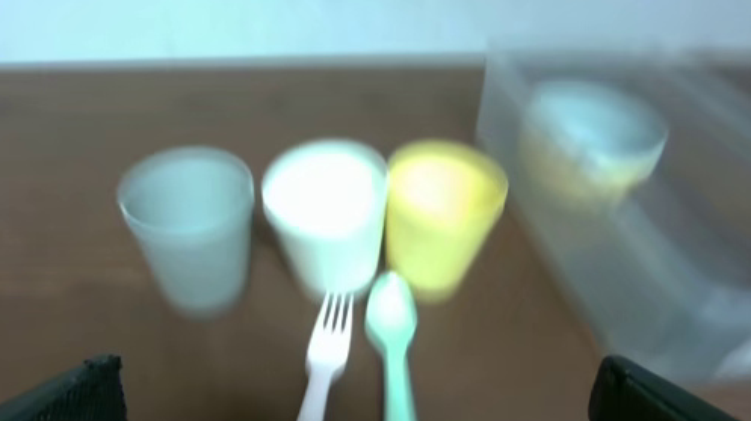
From the tips of the fingers, how far forward along the approach axis is the pale green spoon? Use mm. Just the number.
191
Would a 700 mm advance of the TCP along its approach vector fall short of the container at pixel (677, 231)?
no
Should the end effector go left or right so it's aligned with the container at pixel (677, 231)?
right
Gripper fingertips — closer to the yellow cup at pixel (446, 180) or the fork?
fork
